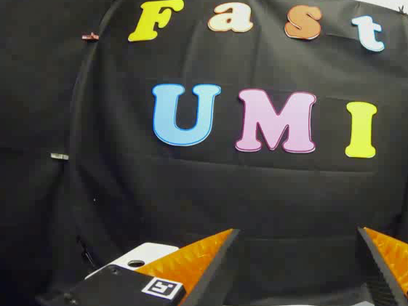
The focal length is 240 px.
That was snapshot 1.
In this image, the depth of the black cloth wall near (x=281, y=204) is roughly 94.5 cm.
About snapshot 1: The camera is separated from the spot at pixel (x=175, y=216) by 103.4 cm.
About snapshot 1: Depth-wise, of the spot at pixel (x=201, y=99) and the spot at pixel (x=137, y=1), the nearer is the spot at pixel (x=201, y=99).
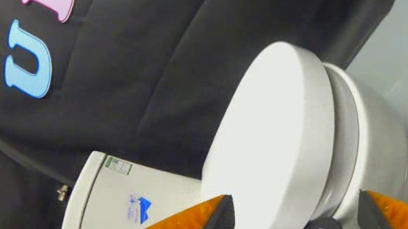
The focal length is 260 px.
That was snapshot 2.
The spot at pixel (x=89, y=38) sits 81.3 cm from the camera.
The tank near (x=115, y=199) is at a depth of 52.0 cm.
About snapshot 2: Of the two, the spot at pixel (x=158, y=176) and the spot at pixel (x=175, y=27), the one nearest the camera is the spot at pixel (x=158, y=176).
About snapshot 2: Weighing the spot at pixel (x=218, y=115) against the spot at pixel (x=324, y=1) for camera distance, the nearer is the spot at pixel (x=324, y=1).
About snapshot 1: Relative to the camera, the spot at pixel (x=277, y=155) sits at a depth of 96.0 cm.
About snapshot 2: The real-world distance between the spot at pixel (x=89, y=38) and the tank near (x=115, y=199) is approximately 60.6 cm.
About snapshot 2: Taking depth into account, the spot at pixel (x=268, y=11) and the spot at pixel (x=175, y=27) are 29.9 cm apart.
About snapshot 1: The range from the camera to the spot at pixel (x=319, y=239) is 91.1 cm.
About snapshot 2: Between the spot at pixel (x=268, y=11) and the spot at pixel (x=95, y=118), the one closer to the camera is the spot at pixel (x=268, y=11).
